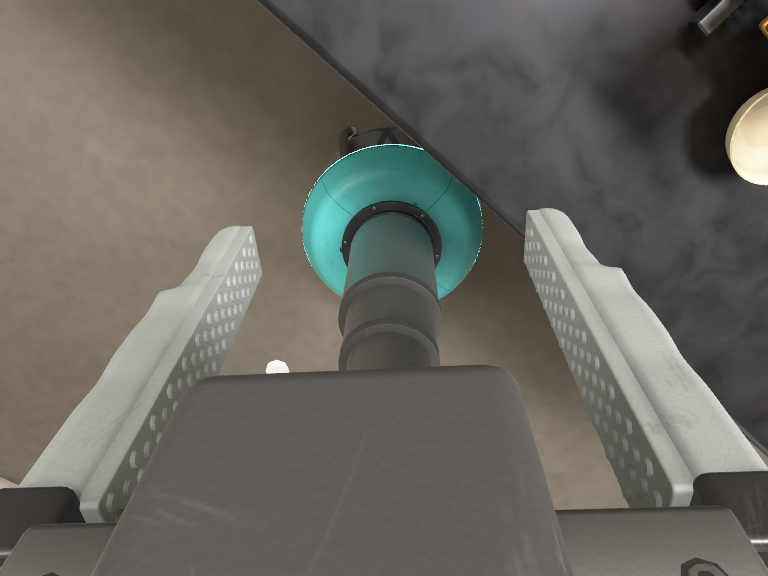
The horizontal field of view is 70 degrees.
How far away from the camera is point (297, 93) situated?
1.313 meters

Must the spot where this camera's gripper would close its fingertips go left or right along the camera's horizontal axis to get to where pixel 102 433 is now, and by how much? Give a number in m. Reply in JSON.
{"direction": "left", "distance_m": 0.048}

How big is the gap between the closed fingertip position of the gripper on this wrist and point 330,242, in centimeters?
91.1

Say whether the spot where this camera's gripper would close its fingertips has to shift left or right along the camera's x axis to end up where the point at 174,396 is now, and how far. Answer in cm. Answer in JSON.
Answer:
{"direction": "left", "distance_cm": 4.2}

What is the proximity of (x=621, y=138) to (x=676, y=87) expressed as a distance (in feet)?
0.220

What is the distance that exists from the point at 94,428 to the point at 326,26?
0.516m

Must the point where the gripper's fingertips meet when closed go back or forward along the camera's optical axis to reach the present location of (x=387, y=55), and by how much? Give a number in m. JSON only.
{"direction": "forward", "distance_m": 0.373}

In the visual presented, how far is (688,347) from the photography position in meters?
0.710

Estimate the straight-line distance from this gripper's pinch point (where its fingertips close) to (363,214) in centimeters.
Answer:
87.0

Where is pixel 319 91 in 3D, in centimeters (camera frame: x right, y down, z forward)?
(-15.3, -46.6, 131.0)

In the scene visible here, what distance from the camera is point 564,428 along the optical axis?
72.44 inches

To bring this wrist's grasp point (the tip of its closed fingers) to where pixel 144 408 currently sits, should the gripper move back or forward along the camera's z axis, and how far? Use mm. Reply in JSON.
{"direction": "back", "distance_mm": 71}

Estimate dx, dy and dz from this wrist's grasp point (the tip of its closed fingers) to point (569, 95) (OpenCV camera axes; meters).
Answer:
(0.185, -0.180, 0.388)

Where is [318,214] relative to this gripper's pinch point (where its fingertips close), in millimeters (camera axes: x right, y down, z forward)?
(-126, -126, 880)

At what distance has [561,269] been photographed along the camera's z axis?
5.10 inches

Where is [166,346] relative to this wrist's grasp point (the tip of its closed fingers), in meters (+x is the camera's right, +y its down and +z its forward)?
(-0.046, 0.026, -0.056)

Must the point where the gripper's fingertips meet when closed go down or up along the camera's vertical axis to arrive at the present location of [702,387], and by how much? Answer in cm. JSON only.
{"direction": "down", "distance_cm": 3.0}

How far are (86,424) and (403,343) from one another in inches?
24.42

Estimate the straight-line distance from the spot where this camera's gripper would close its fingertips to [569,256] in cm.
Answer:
5.6

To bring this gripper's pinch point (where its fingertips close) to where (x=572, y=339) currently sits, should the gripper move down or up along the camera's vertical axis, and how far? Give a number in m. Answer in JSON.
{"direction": "down", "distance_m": 0.025}
